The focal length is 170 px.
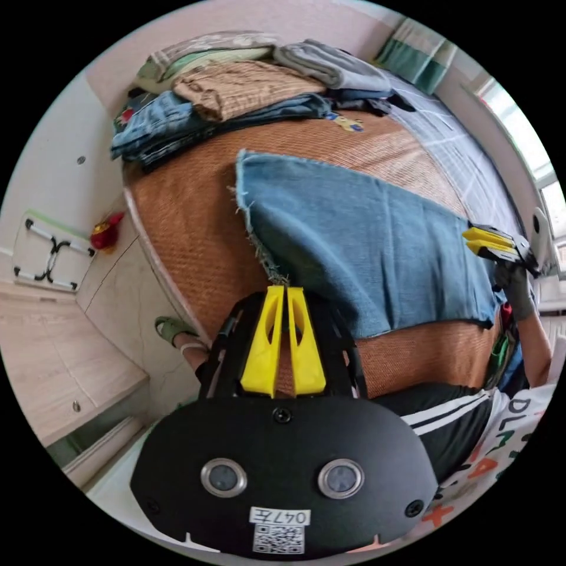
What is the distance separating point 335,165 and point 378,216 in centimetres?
18.4

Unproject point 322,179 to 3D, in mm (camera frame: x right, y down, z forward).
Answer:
(95, -279, 367)

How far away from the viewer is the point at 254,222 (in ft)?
1.098

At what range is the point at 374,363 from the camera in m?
0.375

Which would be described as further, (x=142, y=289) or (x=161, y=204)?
(x=142, y=289)

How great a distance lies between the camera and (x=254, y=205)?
0.333m

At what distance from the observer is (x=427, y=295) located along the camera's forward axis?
395 millimetres

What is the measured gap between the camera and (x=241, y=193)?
1.082 ft

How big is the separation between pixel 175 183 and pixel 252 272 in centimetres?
33.3

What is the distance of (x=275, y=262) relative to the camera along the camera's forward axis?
0.344m

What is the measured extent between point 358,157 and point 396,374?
672mm

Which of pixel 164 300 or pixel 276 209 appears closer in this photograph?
pixel 276 209

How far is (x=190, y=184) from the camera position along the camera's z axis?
337 millimetres

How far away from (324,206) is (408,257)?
277 mm

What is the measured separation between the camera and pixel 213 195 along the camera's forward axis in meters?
0.342

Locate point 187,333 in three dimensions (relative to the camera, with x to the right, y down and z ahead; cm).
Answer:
(-73.6, 34.6, 109.6)

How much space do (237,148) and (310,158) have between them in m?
0.206

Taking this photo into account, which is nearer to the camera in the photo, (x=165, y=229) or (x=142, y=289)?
(x=165, y=229)

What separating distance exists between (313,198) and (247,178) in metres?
0.167

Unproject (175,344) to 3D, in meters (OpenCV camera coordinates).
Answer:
(-0.822, 0.423, 1.037)

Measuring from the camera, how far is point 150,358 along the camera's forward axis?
1.150 m
